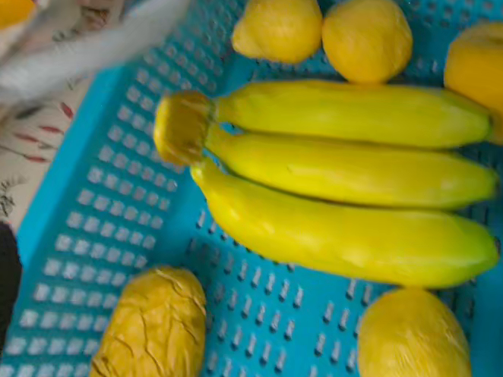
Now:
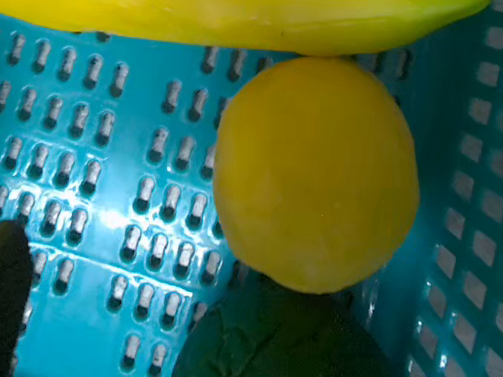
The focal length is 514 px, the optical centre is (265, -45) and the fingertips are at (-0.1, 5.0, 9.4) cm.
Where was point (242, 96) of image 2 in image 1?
[369, 314]
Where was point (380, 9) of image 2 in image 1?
[439, 258]
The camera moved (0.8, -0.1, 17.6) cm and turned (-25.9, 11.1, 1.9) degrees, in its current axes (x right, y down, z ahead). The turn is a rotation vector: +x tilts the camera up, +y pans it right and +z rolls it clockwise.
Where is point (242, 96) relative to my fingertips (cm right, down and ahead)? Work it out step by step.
Same point in image 1: (369, 314)
Lens distortion: small, but non-square pixels can throw off triangulation
Estimated depth: about 13.4 cm
Right of the camera: about -0.6 cm
Down from the camera: about 3.5 cm
Offset = (right, down, depth) - fingertips = (-0.6, 3.5, 13.4) - (-0.1, 5.0, 9.4) = (-0.5, -1.5, 4.0) cm
Would the fingertips close on that exact spot? no
